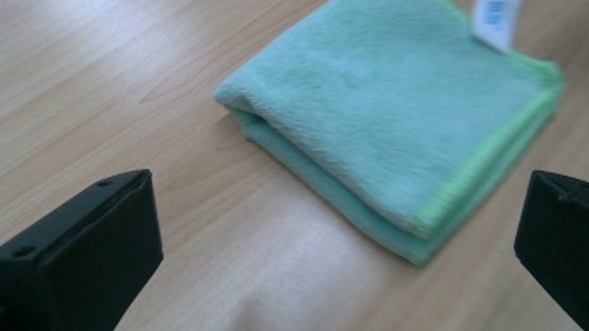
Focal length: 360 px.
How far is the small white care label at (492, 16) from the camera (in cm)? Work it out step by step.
True size ≈ 2.1 cm
Edge pixels: (474, 12), (515, 21)
Apparent size = sqrt((515 - 474)^2 + (21 - 12)^2) = 42 px
Depth = focal length * true size / apparent size = 360 * 2.1 / 42 = 18.0 cm
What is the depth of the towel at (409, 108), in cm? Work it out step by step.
True size ≈ 11.9 cm
Edge pixels: (304, 20), (497, 181)
Apparent size = sqrt((497 - 304)^2 + (181 - 20)^2) = 251 px
Depth = focal length * true size / apparent size = 360 * 11.9 / 251 = 17.1 cm
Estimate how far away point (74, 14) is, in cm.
23.3
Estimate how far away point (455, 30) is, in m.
0.183
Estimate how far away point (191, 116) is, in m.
0.192
